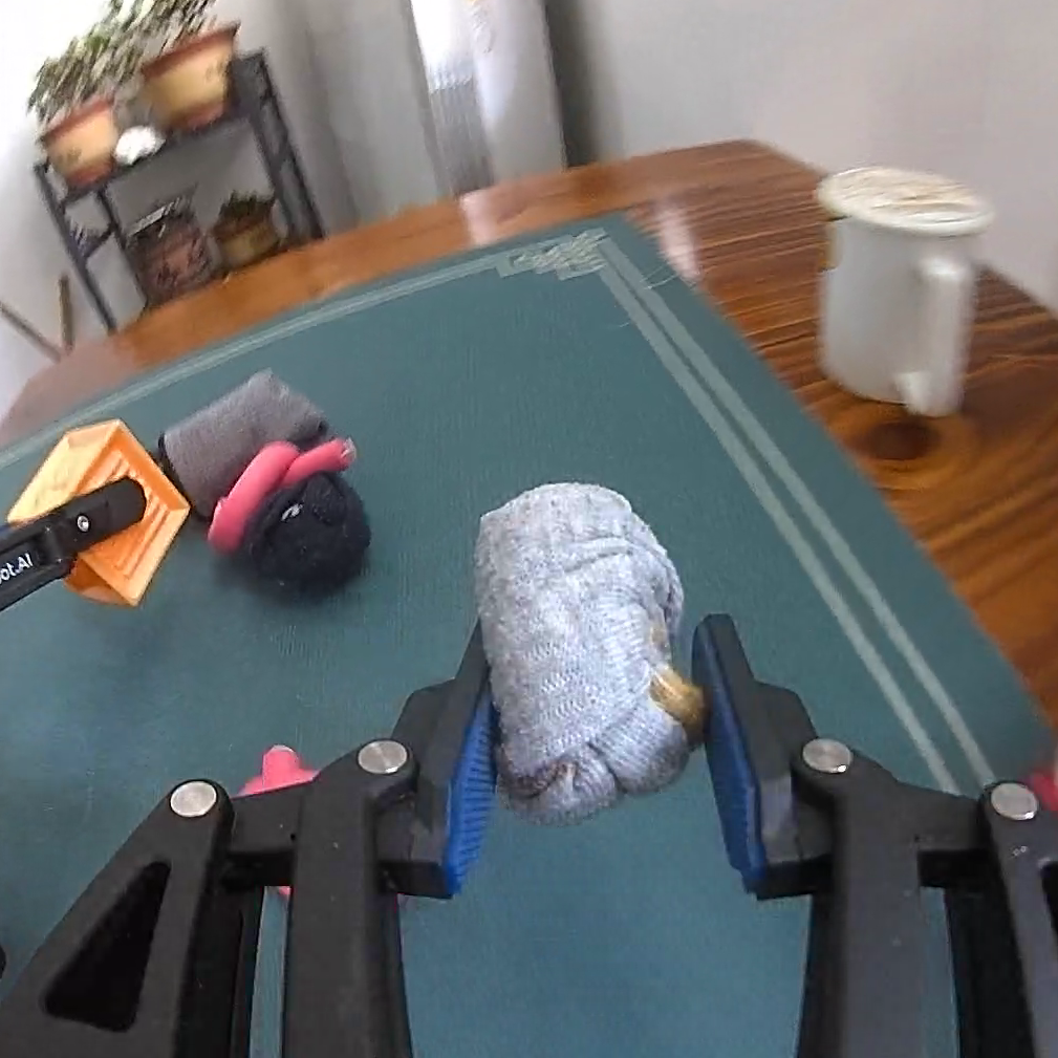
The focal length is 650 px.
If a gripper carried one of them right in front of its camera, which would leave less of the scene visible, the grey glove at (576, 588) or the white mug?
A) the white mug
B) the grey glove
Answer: A
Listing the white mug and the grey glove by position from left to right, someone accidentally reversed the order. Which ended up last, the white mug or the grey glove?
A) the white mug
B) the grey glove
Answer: B
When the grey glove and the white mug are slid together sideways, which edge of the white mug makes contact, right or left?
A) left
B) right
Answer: A
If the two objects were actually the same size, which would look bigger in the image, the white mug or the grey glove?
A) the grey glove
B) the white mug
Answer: A
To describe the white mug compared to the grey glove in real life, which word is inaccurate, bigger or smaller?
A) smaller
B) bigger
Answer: A
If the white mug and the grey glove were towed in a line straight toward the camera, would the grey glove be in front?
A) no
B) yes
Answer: B
